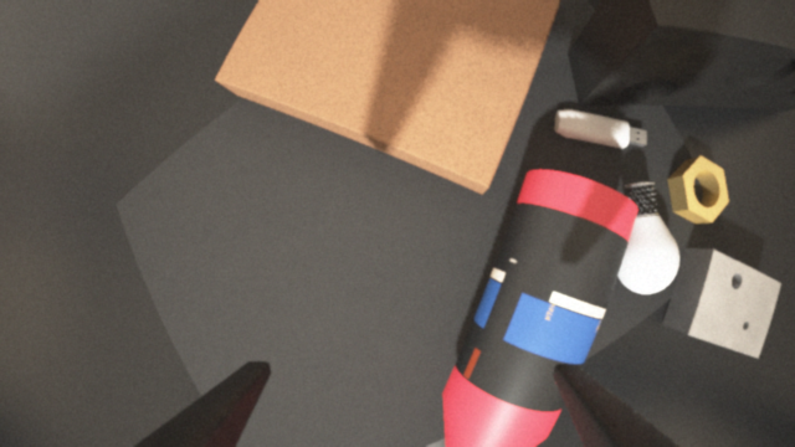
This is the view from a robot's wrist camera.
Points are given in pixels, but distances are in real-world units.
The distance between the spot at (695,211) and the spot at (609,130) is 7 cm.
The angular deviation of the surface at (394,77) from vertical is 90 degrees.
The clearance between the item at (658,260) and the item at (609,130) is 2 cm.
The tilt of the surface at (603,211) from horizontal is 5 degrees.
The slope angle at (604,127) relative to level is 0 degrees.
